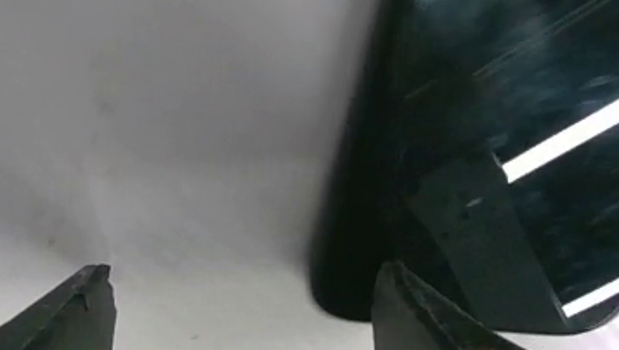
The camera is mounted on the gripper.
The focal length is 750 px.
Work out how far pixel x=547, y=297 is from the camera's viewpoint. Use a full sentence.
The range from the camera to pixel x=547, y=297 is 16.4 cm.

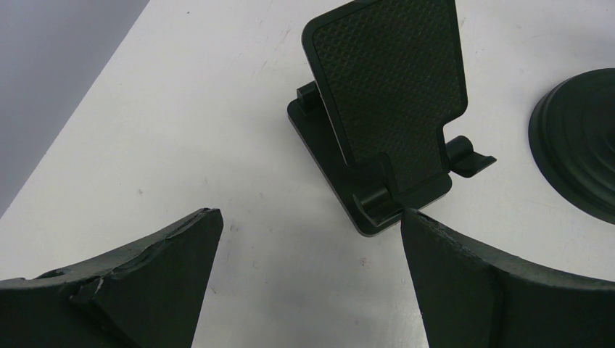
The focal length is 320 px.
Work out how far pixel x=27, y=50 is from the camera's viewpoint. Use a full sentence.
The range from the camera to pixel x=27, y=50 is 28.2 cm.

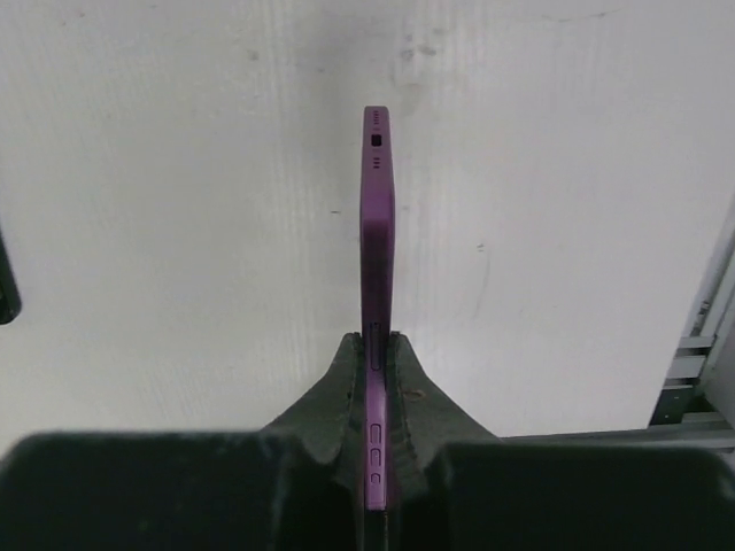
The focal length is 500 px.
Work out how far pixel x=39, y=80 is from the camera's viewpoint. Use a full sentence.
The range from the camera to pixel x=39, y=80 is 23.2 cm.

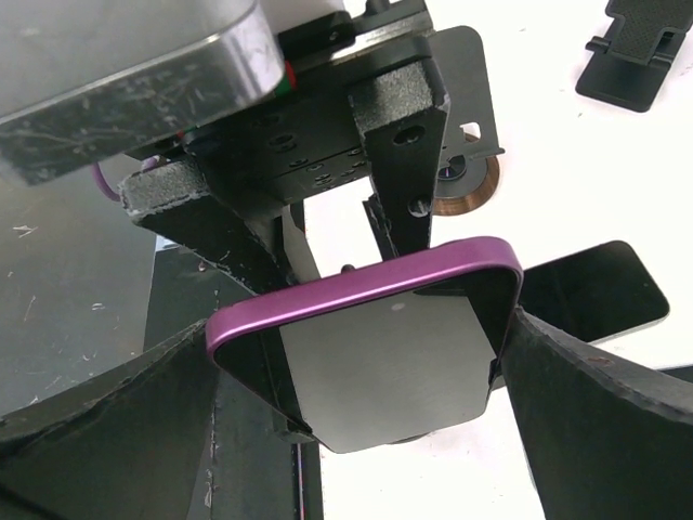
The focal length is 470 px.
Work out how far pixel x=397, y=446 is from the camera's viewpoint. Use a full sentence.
The range from the camera to pixel x=397, y=446 is 32.9 cm.

